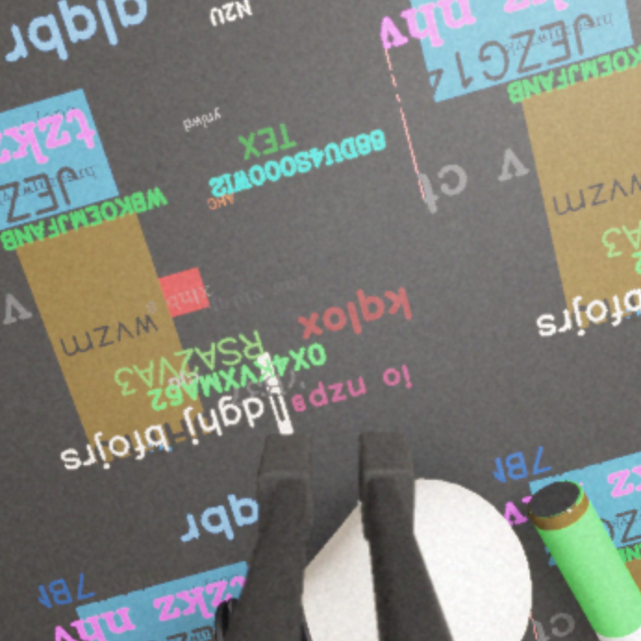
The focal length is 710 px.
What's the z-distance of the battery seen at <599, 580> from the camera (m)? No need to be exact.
0.21 m.
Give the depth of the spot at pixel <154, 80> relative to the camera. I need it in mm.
197 mm.
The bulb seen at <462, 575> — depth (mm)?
176 mm.
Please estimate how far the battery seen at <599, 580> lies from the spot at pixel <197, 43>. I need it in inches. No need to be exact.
8 in.
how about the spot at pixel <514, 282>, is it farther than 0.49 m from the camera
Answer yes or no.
No.
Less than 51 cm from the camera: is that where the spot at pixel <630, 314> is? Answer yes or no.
Yes.
